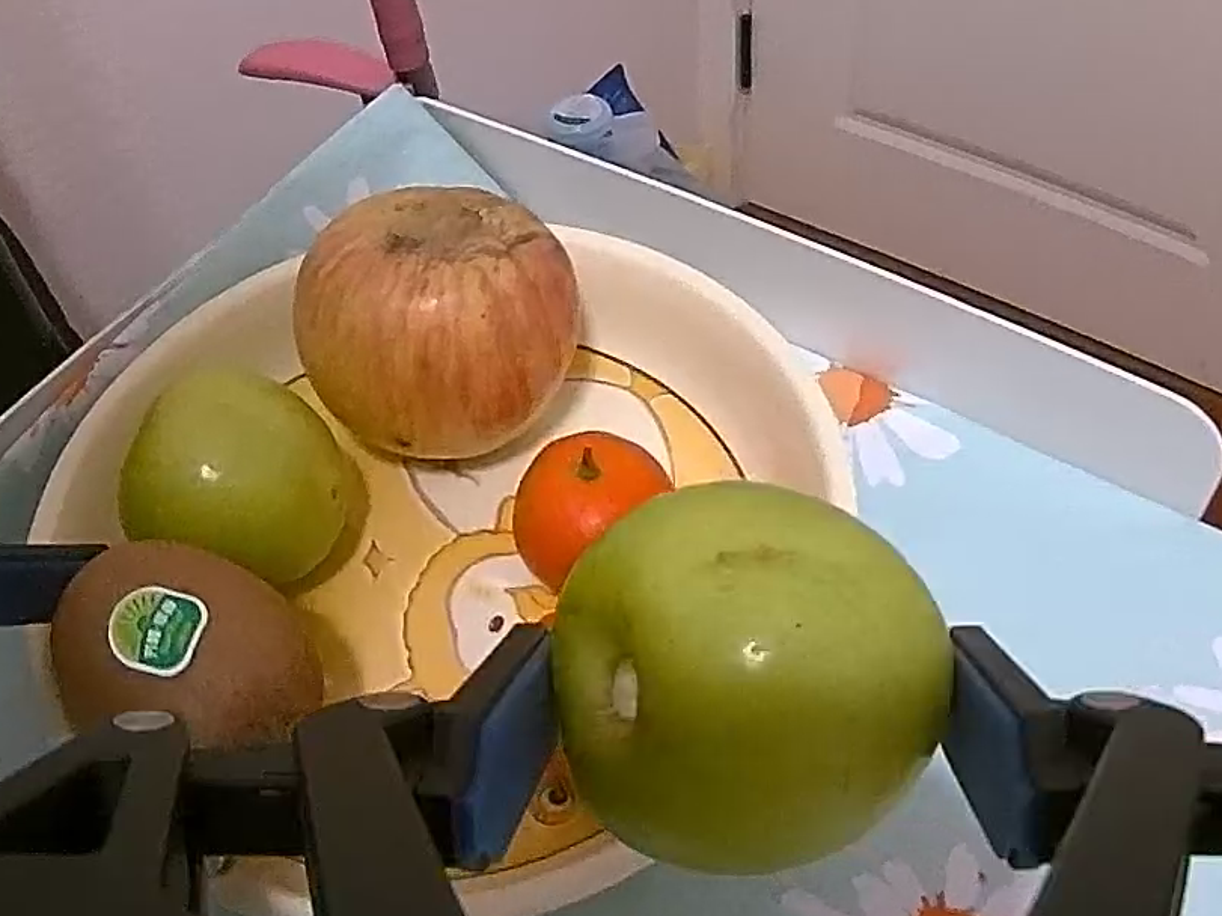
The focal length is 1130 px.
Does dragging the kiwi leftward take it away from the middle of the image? yes
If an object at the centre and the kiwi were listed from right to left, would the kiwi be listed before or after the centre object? after
